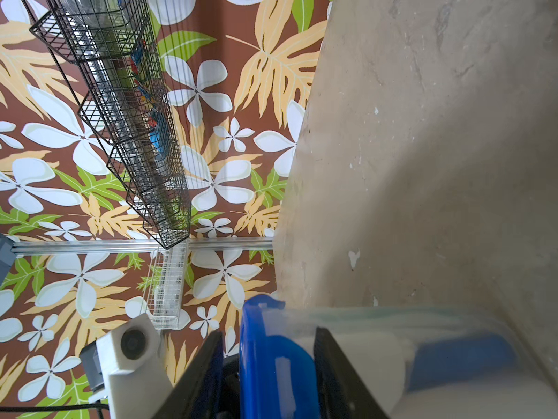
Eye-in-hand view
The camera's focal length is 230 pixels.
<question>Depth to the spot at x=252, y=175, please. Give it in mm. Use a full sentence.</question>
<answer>The estimated depth of the spot at x=252, y=175 from the camera is 690 millimeters.</answer>
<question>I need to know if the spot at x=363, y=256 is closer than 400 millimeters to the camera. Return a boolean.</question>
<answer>true</answer>
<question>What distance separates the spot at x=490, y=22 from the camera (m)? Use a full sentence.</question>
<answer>The camera is separated from the spot at x=490, y=22 by 0.147 meters.</answer>
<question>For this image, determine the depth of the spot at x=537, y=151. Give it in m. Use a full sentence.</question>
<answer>The camera sees the spot at x=537, y=151 at a depth of 0.127 meters.</answer>
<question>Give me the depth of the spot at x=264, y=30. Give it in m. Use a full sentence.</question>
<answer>From the viewpoint of this photo, the spot at x=264, y=30 is 0.409 meters away.</answer>
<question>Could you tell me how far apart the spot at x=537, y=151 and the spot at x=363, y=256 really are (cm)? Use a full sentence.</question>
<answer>The segment joining the spot at x=537, y=151 and the spot at x=363, y=256 has a length of 18.1 centimeters.</answer>
